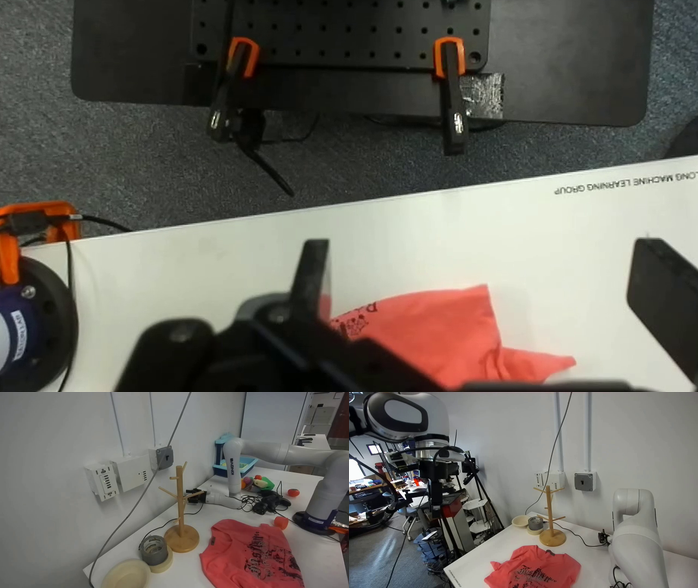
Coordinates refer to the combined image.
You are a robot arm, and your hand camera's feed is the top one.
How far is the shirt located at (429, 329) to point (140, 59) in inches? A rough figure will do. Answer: about 17 inches
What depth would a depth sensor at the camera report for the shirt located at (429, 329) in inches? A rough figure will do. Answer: about 22 inches
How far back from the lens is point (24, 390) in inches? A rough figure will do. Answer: about 25 inches
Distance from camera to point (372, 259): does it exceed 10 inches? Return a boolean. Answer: true
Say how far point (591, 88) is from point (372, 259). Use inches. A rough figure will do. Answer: about 11 inches
